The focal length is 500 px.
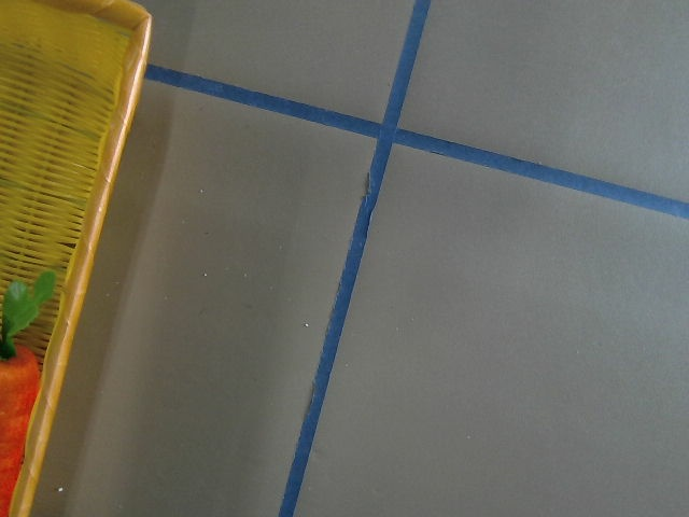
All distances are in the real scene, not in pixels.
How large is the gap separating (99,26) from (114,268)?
0.498 feet

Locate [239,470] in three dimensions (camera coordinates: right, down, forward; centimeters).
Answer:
(-7.4, 14.9, 34.7)

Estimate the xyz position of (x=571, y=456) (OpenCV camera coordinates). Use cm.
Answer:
(15.5, 13.7, 34.3)

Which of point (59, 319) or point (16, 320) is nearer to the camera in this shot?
point (59, 319)

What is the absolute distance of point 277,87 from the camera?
0.331 m

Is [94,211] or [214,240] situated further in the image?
[214,240]

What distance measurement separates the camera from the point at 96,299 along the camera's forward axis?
0.341 meters

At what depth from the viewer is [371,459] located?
1.135 ft

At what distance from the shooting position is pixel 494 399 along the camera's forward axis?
0.341 meters

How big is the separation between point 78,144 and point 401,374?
10.45 inches

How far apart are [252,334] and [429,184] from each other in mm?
157

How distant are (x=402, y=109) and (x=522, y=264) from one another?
132mm

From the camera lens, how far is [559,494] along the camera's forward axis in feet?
1.129

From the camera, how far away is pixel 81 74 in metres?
0.323

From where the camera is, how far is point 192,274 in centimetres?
33.9

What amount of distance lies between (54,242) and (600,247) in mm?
367

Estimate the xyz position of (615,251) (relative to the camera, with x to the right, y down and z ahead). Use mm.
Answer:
(181, -4, 334)

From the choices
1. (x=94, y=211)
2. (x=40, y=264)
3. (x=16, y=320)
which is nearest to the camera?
(x=94, y=211)

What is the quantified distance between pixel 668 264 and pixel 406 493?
23.7cm

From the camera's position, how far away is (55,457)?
1.142 ft

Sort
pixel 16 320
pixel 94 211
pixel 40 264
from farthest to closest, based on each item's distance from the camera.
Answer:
1. pixel 40 264
2. pixel 16 320
3. pixel 94 211

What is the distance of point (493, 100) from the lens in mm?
330

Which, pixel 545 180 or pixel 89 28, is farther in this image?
pixel 545 180
